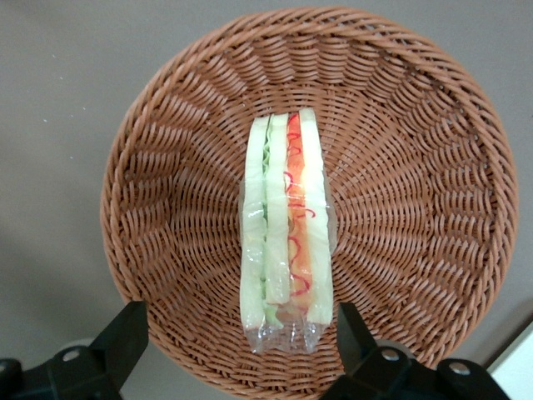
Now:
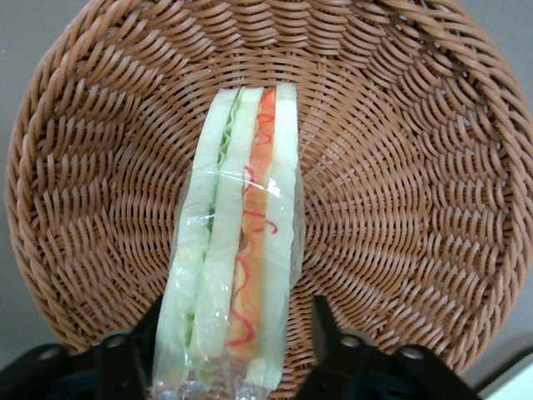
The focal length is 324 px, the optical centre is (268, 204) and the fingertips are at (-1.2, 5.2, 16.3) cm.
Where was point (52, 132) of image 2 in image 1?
[134, 163]
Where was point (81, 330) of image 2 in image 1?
[159, 320]
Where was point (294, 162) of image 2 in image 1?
[321, 166]
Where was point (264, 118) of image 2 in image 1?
[292, 136]
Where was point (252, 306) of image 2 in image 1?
[306, 268]
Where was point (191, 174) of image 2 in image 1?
[245, 182]
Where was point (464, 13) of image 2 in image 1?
[433, 45]
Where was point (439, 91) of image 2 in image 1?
[424, 101]
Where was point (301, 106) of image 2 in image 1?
[318, 124]
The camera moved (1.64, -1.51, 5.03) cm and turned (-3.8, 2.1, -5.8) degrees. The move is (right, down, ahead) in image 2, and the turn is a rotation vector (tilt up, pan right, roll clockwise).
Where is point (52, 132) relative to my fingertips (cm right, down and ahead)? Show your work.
In image 1: (134, 163)
Lens distortion: small
With the camera's turn undone = (134, 163) rotated by (3.8, -2.1, 5.8) degrees = (124, 126)
Disparity in x = 124 - 52 = 72 px
Pixels from centre = 124 - 268 = -144 px
Depth = (focal length * move right - pixels from centre * move ahead) / disparity = (324 * 1.64 - (-144) * 5.03) / 72 = (531.36 - (-724.32)) / 72 = 1255.68 / 72 = 17.4 cm
Right of the camera = (x - centre x) * depth / focal length = (52 - 268) * 17.4 / 324 = -11.6 cm
Down from the camera = (y - centre y) * depth / focal length = (132 - 204) * 17.4 / 324 = -3.9 cm
From the fingertips = (right, down, depth) - fingertips = (-11.6, -3.9, 17.4) - (-1.2, 5.2, 16.3) = (-10.4, -9.1, 1.1) cm
Is that point where the fingertips would close? no
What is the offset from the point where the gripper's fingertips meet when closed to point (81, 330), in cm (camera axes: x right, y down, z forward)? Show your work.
In image 1: (159, 320)
Lens distortion: small
With the camera's turn undone = (159, 320) rotated by (3.8, -2.1, 5.8) degrees = (138, 286)
Disparity in x = 138 - 81 = 57 px
Pixels from centre = 138 - 268 = -130 px
Depth = (focal length * move right - pixels from centre * move ahead) / disparity = (324 * 1.64 - (-130) * 5.03) / 57 = (531.36 - (-653.9)) / 57 = 1185.26 / 57 = 20.8 cm
Right of the camera ≈ -12.2 cm
Down from the camera ≈ 8.1 cm
From the fingertips = (right, down, depth) - fingertips = (-12.2, 8.1, 20.8) - (-1.2, 5.2, 16.3) = (-11.0, 2.9, 4.5) cm
Is that point where the fingertips would close? no
